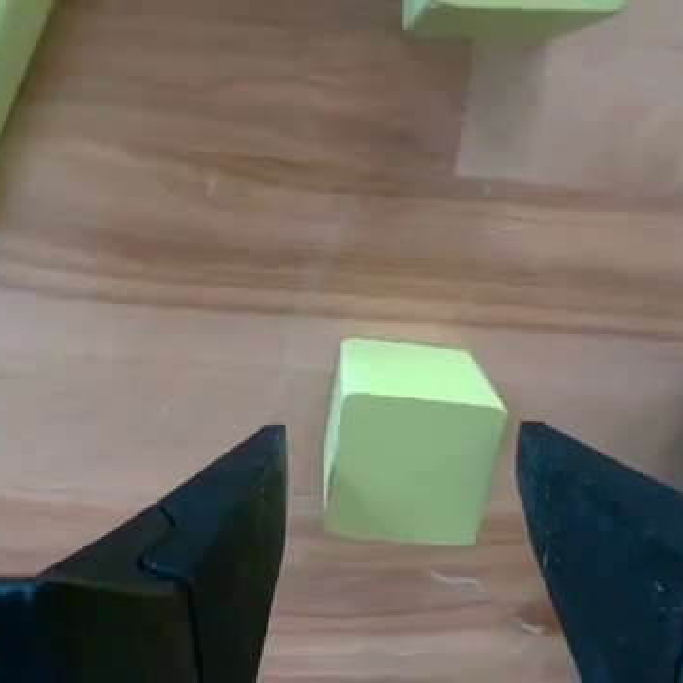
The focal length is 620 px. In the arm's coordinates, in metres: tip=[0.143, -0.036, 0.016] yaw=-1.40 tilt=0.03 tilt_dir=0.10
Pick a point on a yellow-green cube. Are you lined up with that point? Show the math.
Yellow-green cube: at (412, 441)
Spot straight below the gripper: (408, 445)
Error right in the picture ≈ 0.001 m
Error up in the picture ≈ 0.001 m
Picture right, in the arm's axes = (cos(yaw), sin(yaw)) = (cos(-1.40), sin(-1.40)) = (0.170, -0.985)
Picture up, in the arm's axes = (-sin(yaw), cos(yaw)) = (0.985, 0.170)
Move = error right × picture right + error up × picture up = 0.001 × (0.170, -0.985) + 0.001 × (0.985, 0.170) = (0.001, -0.001) m
New position = tip + move = (0.143, -0.036) + (0.001, -0.001) = (0.144, -0.037) m
Length of the move = √(0.001² + (-0.001)²) = 0.001 m
Lined up (within 0.02 m)? 0.001 < 0.02, so yes
